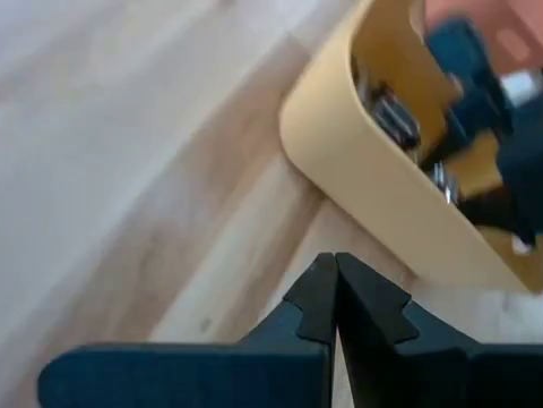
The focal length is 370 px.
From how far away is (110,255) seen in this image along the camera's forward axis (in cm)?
16.6

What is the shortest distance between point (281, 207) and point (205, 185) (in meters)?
0.05

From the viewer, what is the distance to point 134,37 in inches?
7.63

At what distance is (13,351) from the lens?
142mm

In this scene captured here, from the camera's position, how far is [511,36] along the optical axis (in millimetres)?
313

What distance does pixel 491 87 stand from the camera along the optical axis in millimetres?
193

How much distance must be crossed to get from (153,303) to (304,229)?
0.10 metres

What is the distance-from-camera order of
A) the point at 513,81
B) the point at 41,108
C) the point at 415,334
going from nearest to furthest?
1. the point at 415,334
2. the point at 41,108
3. the point at 513,81

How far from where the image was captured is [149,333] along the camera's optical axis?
0.17 meters

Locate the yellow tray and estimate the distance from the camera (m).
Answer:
(395, 198), 0.195 m

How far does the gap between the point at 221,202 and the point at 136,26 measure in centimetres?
10.0

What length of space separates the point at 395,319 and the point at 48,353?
14.0 centimetres

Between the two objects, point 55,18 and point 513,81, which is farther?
point 513,81

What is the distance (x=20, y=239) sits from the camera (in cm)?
15.1

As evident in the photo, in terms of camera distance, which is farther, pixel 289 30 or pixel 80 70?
pixel 289 30

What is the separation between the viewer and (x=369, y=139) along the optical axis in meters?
0.17

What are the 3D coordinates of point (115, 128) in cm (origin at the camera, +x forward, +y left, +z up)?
(17.9, 7.2, 3.5)

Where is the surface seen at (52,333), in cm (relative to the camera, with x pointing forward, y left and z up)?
(14.9, 8.5, -5.0)
